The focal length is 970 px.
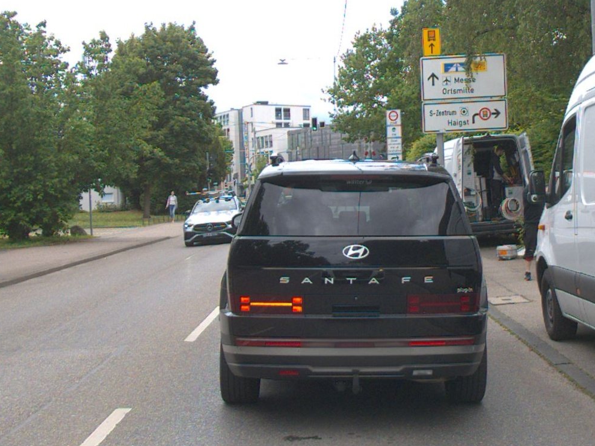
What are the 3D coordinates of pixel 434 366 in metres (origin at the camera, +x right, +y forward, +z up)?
(0.86, 6.06, -0.86)

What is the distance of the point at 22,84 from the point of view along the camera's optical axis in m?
32.5

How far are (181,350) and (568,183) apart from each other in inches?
155

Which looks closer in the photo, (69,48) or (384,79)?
(69,48)

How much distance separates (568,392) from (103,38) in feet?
96.8

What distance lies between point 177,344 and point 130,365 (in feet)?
3.79

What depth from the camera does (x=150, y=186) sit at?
61572mm

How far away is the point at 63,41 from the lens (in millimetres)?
32925

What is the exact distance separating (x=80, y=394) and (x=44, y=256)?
2031cm

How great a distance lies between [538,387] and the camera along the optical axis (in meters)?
7.56

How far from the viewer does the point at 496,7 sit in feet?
70.6

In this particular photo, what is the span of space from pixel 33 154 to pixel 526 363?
26772 mm

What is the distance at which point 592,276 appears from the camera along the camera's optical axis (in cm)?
795

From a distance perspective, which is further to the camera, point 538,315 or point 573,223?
point 538,315

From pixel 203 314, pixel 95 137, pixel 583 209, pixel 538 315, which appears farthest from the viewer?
pixel 95 137

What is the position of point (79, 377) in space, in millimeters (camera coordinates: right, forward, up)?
(-1790, 8170, -1204)

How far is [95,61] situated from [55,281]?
17.0 meters

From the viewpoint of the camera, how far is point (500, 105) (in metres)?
22.5

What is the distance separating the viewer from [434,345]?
612 cm

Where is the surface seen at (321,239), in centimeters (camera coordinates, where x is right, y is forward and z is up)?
(15, 607, -10)

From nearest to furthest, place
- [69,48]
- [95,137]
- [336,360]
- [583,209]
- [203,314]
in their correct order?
1. [336,360]
2. [583,209]
3. [203,314]
4. [69,48]
5. [95,137]

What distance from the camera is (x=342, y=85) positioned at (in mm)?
61976

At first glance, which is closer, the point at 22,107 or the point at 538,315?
the point at 538,315
